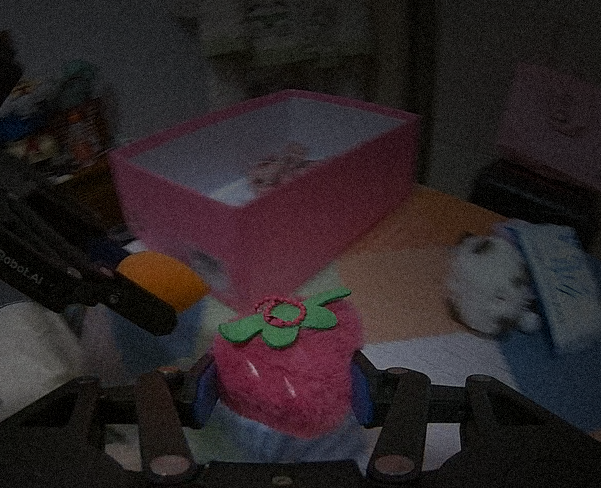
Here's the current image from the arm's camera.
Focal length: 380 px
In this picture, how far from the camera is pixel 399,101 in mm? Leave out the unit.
1247
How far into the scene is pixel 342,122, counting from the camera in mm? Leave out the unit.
488
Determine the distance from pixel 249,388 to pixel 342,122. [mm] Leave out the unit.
434
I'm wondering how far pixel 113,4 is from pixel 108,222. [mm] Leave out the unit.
871
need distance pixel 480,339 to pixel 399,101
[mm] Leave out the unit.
1147
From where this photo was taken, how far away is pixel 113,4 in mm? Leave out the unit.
1122
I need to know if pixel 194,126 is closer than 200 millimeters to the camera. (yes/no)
No
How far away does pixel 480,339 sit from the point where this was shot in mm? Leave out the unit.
281
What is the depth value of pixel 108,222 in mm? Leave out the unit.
1125
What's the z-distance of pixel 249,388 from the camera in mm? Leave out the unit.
116
